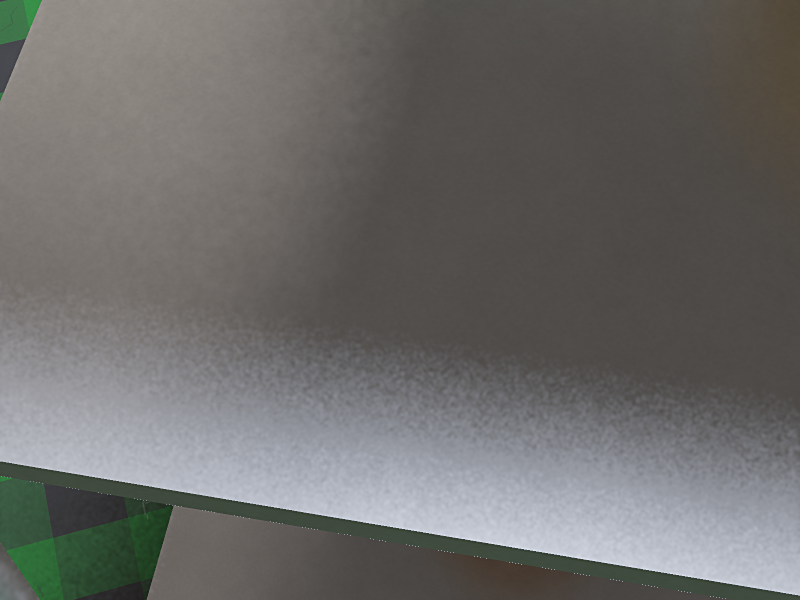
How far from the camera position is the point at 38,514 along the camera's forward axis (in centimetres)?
41.2

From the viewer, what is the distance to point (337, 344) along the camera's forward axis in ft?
0.736

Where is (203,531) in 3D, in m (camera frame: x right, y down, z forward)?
(-0.053, 0.063, 0.402)

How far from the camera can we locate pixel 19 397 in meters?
0.221

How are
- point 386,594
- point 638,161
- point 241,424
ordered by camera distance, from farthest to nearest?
point 386,594 → point 638,161 → point 241,424

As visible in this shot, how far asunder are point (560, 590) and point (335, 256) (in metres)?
0.186

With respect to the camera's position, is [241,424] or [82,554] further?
[82,554]

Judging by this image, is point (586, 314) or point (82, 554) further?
point (82, 554)

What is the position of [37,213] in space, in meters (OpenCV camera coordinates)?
(-0.058, -0.014, 0.238)

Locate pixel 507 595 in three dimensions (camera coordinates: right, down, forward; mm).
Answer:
(28, 78, 390)

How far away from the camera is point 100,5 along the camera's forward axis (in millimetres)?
261

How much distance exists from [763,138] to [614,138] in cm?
2.4

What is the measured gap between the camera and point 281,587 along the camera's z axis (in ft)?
1.289

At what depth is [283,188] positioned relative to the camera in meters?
0.240

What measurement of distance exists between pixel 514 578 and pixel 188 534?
0.291 feet

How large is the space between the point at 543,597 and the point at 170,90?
0.640 feet

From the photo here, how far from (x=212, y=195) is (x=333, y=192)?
0.020 metres

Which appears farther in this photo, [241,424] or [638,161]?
[638,161]

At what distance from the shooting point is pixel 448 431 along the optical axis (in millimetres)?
216

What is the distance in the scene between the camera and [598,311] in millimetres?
226

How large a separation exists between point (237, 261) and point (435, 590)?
182 mm

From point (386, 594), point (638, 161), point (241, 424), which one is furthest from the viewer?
point (386, 594)

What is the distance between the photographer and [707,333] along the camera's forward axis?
224 mm
